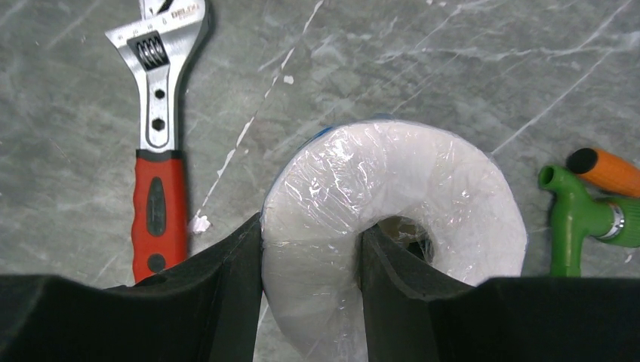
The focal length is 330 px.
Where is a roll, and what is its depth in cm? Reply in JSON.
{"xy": [379, 170], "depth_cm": 12.4}
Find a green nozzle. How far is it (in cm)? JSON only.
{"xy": [605, 218], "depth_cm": 24.6}
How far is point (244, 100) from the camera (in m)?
0.239
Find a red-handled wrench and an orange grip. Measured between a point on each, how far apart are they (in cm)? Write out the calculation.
Red-handled wrench: at (156, 41), depth ≈ 21.6 cm
Orange grip: at (158, 229), depth ≈ 22.6 cm
Offset in the image plane ≈ 12.7 cm
Depth offset = 22.6 - 21.6 = 1.0 cm
Straight-line distance = √(offset in the image plane² + depth offset²) = √(12.7² + 1.0²) = 12.7 cm
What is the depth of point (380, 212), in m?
0.126
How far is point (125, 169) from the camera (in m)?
0.235
